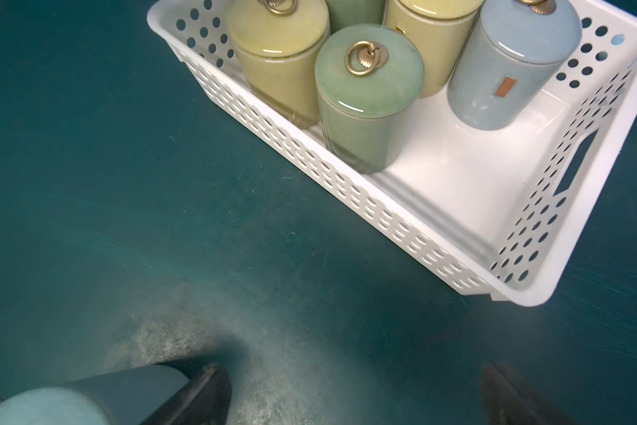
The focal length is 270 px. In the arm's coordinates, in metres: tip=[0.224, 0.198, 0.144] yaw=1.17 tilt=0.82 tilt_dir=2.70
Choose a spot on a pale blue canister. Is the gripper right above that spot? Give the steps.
Pale blue canister: at (526, 34)
Going straight down, the gripper lands at: (344, 361)
Error right in the picture ≈ 0.136 m
Error up in the picture ≈ 0.222 m
Picture right, in the arm's axes = (cos(yaw), sin(yaw)) = (cos(1.17), sin(1.17)) = (0.390, 0.921)
Picture up, in the arm's axes = (-sin(yaw), cos(yaw)) = (-0.921, 0.390)
Move = error right × picture right + error up × picture up = 0.136 × (0.390, 0.921) + 0.222 × (-0.921, 0.390) = (-0.151, 0.212) m
Goal = tip + move = (0.224, 0.198) + (-0.151, 0.212) = (0.073, 0.410) m
Length of the move = √((-0.151)² + 0.212²) = 0.260 m
Lined up (within 0.02 m)? 0.260 ≥ 0.02, so no
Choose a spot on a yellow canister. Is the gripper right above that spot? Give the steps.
Yellow canister: at (278, 31)
Going straight down, the gripper lands at: (344, 361)
Error right in the picture ≈ -0.054 m
Error up in the picture ≈ 0.216 m
Picture right, in the arm's axes = (cos(yaw), sin(yaw)) = (cos(1.17), sin(1.17)) = (0.390, 0.921)
Picture up, in the arm's axes = (-sin(yaw), cos(yaw)) = (-0.921, 0.390)
Move = error right × picture right + error up × picture up = -0.054 × (0.390, 0.921) + 0.216 × (-0.921, 0.390) = (-0.220, 0.035) m
Goal = tip + move = (0.224, 0.198) + (-0.220, 0.035) = (0.004, 0.233) m
Length of the move = √((-0.220)² + 0.035²) = 0.223 m
Lined up (within 0.02 m)? 0.223 ≥ 0.02, so no
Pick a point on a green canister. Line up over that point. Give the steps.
Green canister: at (369, 71)
Going straight down, the gripper lands at: (344, 361)
Error right in the picture ≈ 0.014 m
Error up in the picture ≈ 0.177 m
Picture right, in the arm's axes = (cos(yaw), sin(yaw)) = (cos(1.17), sin(1.17)) = (0.390, 0.921)
Picture up, in the arm's axes = (-sin(yaw), cos(yaw)) = (-0.921, 0.390)
Move = error right × picture right + error up × picture up = 0.014 × (0.390, 0.921) + 0.177 × (-0.921, 0.390) = (-0.158, 0.082) m
Goal = tip + move = (0.224, 0.198) + (-0.158, 0.082) = (0.066, 0.280) m
Length of the move = √((-0.158)² + 0.082²) = 0.178 m
Already lined up (within 0.02 m)? 0.178 ≥ 0.02, so no
